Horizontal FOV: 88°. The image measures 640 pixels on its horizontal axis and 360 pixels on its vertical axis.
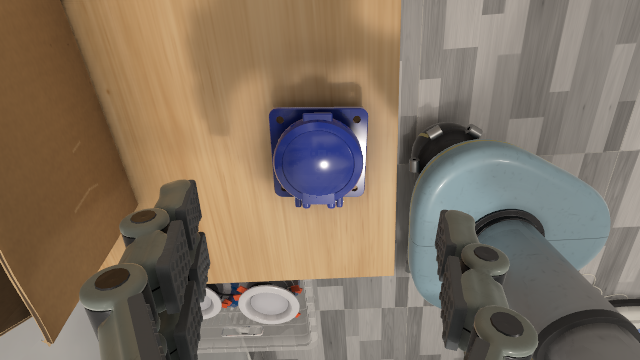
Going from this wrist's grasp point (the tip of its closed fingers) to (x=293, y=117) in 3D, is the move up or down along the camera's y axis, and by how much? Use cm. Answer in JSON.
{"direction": "up", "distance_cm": 5.7}

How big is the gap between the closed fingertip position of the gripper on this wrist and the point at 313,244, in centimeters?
11.9

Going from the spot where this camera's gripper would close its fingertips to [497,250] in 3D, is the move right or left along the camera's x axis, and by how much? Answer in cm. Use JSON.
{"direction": "right", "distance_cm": 6.2}

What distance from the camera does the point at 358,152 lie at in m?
0.183

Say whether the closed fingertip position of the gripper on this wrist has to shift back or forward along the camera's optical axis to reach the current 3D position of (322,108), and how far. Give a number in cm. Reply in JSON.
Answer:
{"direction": "forward", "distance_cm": 4.4}

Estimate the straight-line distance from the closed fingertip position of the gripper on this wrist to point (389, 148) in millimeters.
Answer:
102

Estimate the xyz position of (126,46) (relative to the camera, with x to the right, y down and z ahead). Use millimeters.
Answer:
(-116, -80, 200)

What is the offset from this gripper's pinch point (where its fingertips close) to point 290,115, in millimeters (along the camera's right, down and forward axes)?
(-17, -58, 45)

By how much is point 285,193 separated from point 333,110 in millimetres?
61

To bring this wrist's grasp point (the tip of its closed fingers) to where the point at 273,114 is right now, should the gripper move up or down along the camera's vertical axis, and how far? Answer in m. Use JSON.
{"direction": "up", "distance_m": 0.059}

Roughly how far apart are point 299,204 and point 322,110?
2.25 inches

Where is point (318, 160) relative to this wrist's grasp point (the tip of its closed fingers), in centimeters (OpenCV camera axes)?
(-0.1, -3.2, 4.0)

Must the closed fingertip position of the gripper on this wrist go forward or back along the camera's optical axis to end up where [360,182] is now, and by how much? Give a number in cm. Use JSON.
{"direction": "forward", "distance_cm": 6.3}

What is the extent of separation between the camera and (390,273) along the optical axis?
10.63 inches

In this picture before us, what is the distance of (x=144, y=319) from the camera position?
74 mm

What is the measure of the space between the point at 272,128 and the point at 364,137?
0.054m

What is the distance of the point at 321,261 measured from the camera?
0.266 m

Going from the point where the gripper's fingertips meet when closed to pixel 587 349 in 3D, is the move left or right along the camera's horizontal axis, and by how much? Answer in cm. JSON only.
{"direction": "right", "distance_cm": 40.3}

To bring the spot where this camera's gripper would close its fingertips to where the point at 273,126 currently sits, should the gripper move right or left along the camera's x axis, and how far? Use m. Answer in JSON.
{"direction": "left", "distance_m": 0.027}

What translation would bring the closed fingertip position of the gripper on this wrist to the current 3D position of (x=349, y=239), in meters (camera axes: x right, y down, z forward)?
(0.023, 0.024, 0.112)
